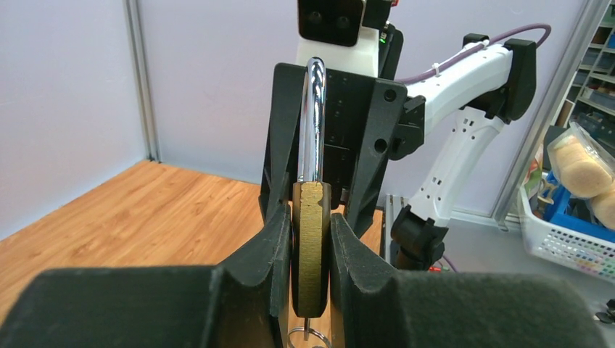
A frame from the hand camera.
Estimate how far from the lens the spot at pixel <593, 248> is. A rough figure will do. Roughly 0.62 m
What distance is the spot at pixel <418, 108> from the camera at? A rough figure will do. Roughly 0.34 m
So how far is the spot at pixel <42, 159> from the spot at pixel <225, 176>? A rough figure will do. Roughly 0.44 m
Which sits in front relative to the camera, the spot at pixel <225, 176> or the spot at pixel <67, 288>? The spot at pixel <67, 288>
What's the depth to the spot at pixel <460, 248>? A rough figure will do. Roughly 0.71 m
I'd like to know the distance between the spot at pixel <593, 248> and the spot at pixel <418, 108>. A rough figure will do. Roughly 0.57 m
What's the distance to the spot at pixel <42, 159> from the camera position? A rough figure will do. Roughly 0.65 m
